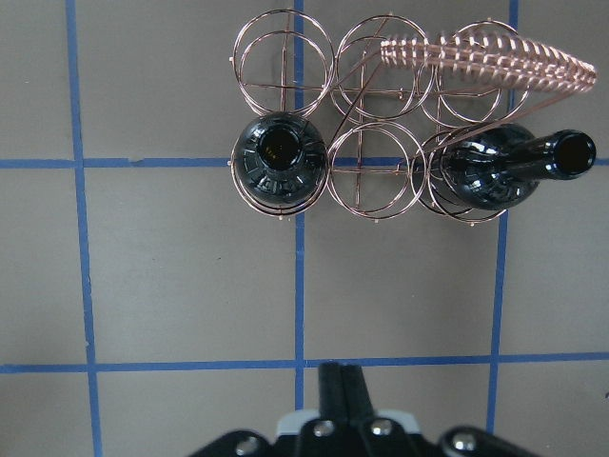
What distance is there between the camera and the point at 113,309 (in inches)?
20.09

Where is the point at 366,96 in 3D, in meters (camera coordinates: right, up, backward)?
(0.064, 0.145, -0.494)

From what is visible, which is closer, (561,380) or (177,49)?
(177,49)

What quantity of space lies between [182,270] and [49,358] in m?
0.190

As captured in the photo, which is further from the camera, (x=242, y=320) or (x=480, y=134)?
(x=242, y=320)

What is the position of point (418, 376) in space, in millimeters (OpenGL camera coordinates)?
(132, -185, -538)

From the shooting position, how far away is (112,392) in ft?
1.718

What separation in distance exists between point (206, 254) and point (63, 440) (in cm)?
29.0

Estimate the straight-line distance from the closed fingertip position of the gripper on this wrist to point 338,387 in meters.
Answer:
0.024

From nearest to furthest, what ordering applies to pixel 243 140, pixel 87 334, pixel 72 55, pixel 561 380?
pixel 243 140
pixel 72 55
pixel 87 334
pixel 561 380

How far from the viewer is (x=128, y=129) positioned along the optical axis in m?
0.484

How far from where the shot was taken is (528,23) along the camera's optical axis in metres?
0.489

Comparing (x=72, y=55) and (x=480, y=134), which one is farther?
(x=72, y=55)

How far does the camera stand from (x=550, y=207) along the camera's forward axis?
51.8 centimetres

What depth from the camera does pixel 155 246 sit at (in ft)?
1.649

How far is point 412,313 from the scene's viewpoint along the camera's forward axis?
52.7 centimetres

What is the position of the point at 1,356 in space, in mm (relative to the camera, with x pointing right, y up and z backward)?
(-362, -154, -512)

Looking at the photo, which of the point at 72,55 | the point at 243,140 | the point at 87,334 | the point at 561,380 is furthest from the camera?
the point at 561,380

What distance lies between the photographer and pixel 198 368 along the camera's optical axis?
0.525 meters

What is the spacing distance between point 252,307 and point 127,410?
7.82 inches

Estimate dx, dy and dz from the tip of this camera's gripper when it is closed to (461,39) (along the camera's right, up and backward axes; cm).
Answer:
(4.9, 13.3, -1.4)

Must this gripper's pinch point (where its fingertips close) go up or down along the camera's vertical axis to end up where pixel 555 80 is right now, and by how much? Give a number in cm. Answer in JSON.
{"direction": "up", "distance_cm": 12.1}

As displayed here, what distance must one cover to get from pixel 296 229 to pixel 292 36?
8.40 inches

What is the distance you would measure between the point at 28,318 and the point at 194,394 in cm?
21.2

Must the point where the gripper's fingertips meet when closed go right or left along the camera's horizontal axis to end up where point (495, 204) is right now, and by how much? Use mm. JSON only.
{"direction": "right", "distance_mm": 134}

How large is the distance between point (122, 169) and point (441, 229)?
0.370 metres

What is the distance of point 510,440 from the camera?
0.556m
